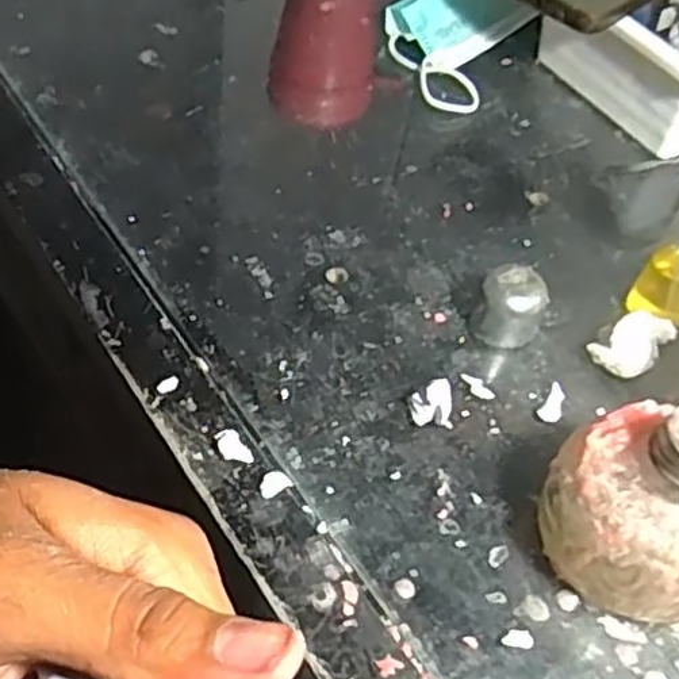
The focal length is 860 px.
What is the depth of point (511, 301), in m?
0.39
